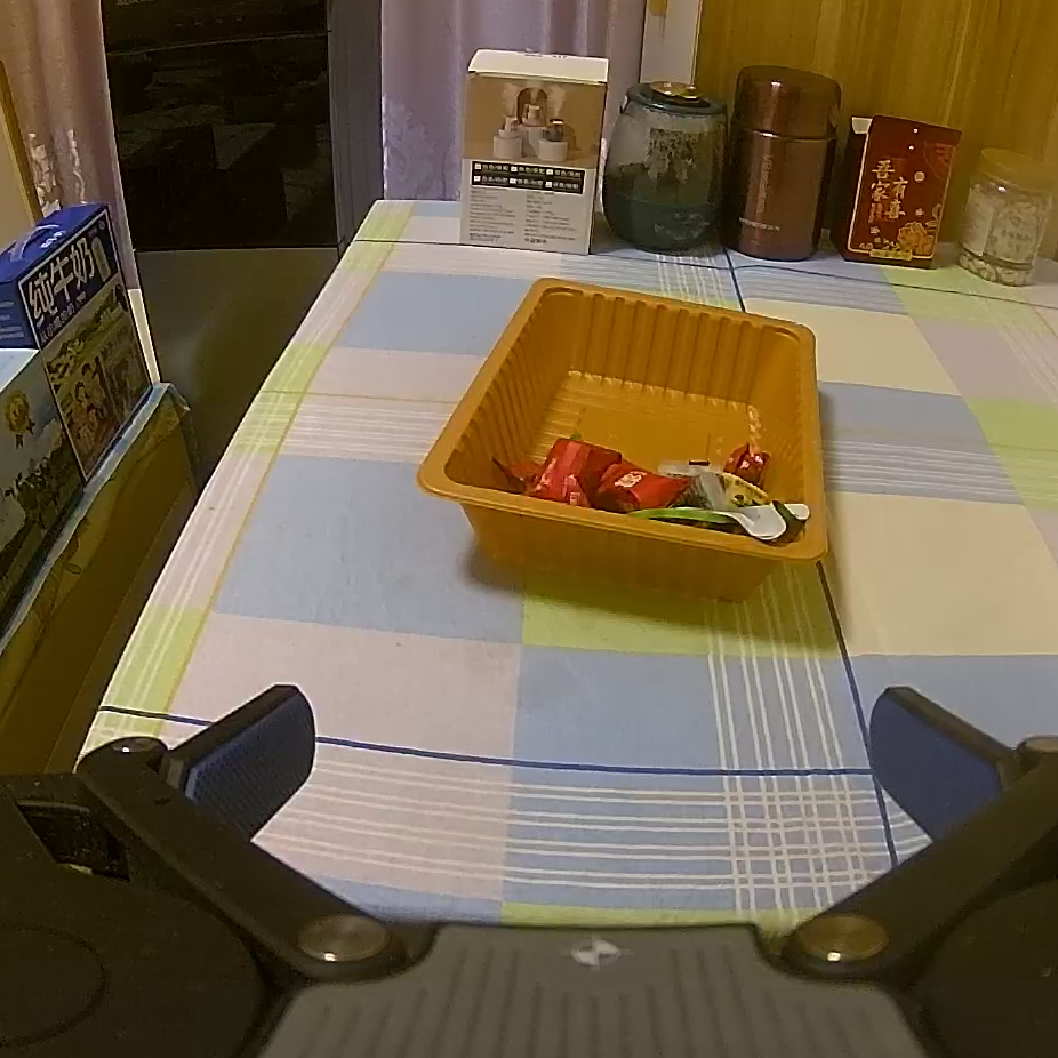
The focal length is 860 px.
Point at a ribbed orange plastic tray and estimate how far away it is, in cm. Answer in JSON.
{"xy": [501, 419], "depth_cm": 52.7}
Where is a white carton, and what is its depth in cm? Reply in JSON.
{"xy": [535, 170], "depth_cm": 78.0}
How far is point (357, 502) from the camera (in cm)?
51.7
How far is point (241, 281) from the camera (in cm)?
106.0
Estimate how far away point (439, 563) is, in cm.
48.0
